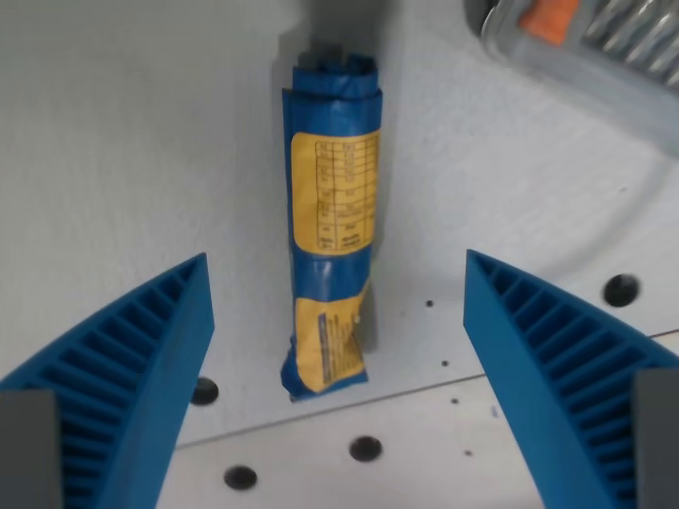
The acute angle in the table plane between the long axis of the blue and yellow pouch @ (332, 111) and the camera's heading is 4°.
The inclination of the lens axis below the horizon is 63°.
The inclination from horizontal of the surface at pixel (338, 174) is 1°.
